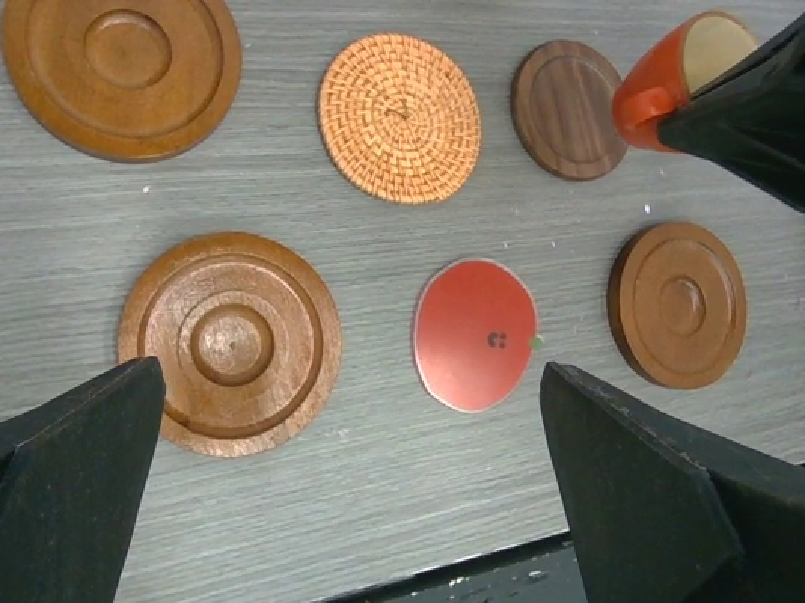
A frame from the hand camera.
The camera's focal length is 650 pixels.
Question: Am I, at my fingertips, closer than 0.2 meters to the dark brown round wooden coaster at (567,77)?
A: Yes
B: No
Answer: B: No

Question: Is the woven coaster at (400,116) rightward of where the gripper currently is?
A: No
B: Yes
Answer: B: Yes

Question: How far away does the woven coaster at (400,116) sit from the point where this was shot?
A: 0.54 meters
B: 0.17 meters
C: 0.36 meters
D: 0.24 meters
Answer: C: 0.36 meters

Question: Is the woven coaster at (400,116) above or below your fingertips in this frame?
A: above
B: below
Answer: A: above

